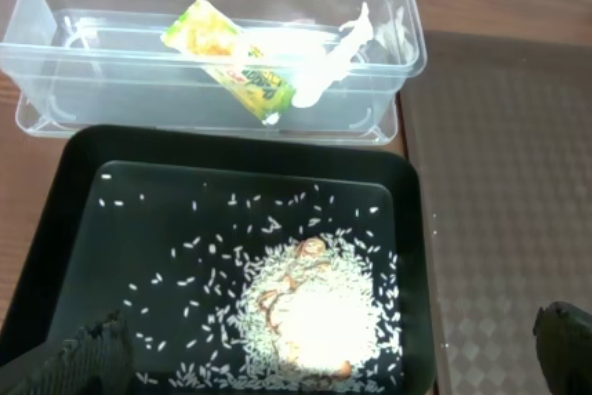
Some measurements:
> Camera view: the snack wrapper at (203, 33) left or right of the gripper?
left
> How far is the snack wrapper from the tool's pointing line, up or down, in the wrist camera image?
up 0.4 centimeters
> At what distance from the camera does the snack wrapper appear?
41.4 centimeters
